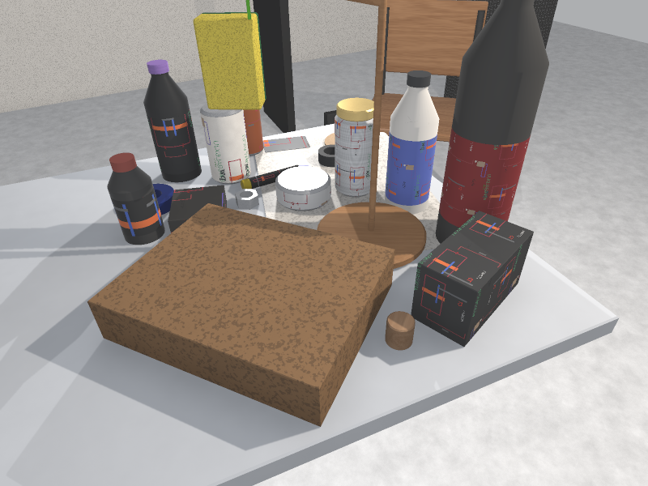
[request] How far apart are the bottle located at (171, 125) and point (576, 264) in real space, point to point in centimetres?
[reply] 168.7
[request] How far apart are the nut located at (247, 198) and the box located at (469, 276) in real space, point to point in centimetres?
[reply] 36.8
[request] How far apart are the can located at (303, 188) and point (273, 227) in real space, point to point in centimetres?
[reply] 13.1
